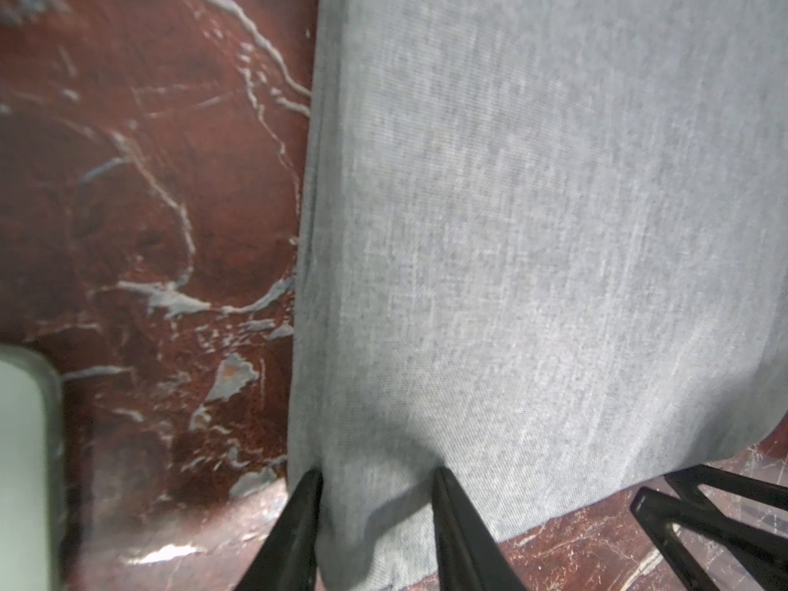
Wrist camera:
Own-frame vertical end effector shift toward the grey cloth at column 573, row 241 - Up.
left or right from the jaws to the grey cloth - Right.
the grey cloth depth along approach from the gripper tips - 2 centimetres.
